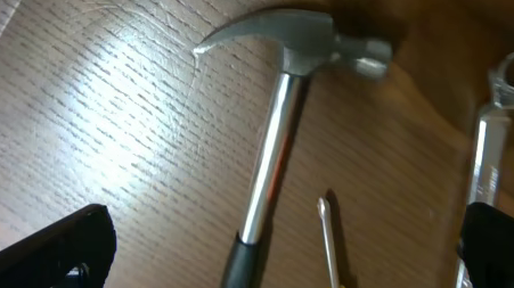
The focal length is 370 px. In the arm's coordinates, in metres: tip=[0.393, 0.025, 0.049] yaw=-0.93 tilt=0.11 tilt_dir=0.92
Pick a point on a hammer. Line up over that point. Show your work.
Hammer: pixel (302, 31)
Going straight down, the gripper lands at: (285, 136)
Gap right in the image ≈ 0.005 m
Gap up in the image ≈ 0.045 m
Image right, in the arm's axes = (cos(yaw), sin(yaw)) = (cos(-0.93), sin(-0.93)) = (0.598, -0.802)
Image up, in the arm's axes = (-sin(yaw), cos(yaw)) = (0.802, 0.598)
Move = gap right × image right + gap up × image up = 0.005 × (0.598, -0.802) + 0.045 × (0.802, 0.598) = (0.039, 0.023) m
Target = tip + move = (0.393, 0.025) + (0.039, 0.023) = (0.432, 0.048) m
Length of the move = √(0.039² + 0.023²) = 0.045 m
Lined up before the move (within 0.02 m)? 0.045 ≥ 0.02, so no
